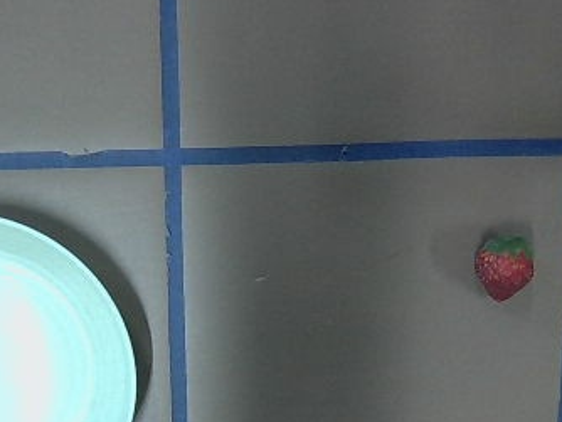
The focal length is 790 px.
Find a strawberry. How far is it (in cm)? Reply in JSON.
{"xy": [502, 261], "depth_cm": 43.8}
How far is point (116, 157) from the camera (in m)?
0.46
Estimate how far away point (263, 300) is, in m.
0.47
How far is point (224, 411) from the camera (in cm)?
48.6
